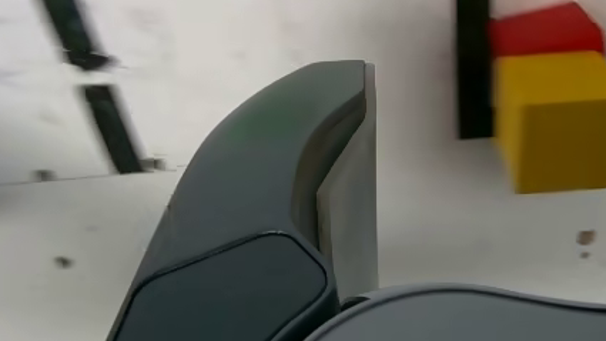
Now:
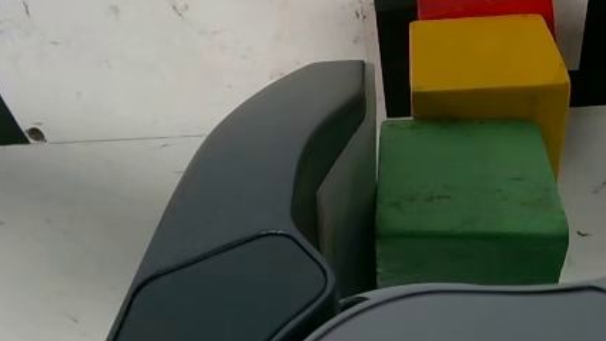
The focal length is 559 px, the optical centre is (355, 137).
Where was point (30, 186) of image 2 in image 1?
[142, 211]
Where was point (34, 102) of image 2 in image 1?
[162, 135]
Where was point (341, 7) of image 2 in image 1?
[427, 51]
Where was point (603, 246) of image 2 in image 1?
out of view
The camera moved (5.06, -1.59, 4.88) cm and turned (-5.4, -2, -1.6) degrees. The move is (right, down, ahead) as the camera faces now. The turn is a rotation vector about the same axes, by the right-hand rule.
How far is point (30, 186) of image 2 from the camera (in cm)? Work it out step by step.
In image 1: (142, 211)
Lens distortion: small
Without the rotation = (142, 211) rotated by (5.4, 2, 1.6) degrees = (164, 152)
Parallax in x = 164 − 30 = 134 px
Pixels from centre = 164 − 355 = -191 px
Depth = (focal length × move right − pixels from centre × move ahead) ÷ parallax = (559 × 5.06 − (-191) × 4.88) ÷ 134 = (2828.54 − (-932.08)) ÷ 134 = 3760.62 ÷ 134 = 28.1 cm
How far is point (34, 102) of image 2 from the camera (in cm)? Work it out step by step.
In image 1: (162, 135)
Lens distortion: small
Without the rotation = (162, 135) rotated by (5.4, 2, 1.6) degrees = (184, 77)
Parallax in x = 184 − 34 = 150 px
Pixels from centre = 184 − 355 = -171 px
Depth = (focal length × move right − pixels from centre × move ahead) ÷ parallax = (559 × 5.06 − (-171) × 4.88) ÷ 150 = (2828.54 − (-834.48)) ÷ 150 = 3663.02 ÷ 150 = 24.4 cm
